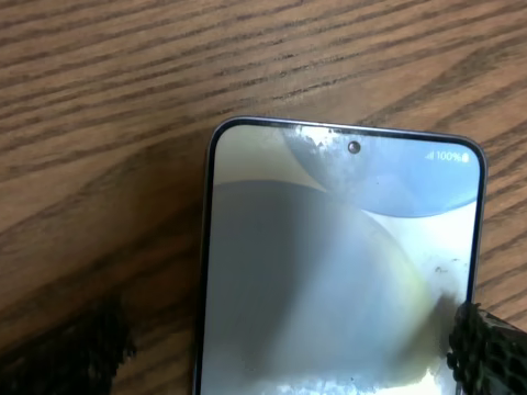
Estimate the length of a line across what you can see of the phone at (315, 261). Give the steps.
True size ~ 7.3 cm
Edge pixels: (202, 254), (474, 271)
Size in pixels = sqrt((474 - 202)**2 + (271 - 254)**2) = 273 px
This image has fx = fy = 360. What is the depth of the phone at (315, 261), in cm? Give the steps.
Distance from the camera = focal length * true size / size in pixels = 360 * 7.3 / 273 = 9.6 cm
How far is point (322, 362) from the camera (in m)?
0.10
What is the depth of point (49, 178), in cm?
9.3
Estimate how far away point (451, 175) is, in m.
0.09
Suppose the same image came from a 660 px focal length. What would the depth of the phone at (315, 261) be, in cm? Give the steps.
Distance from the camera = focal length * true size / size in pixels = 660 * 7.3 / 273 = 17.6 cm
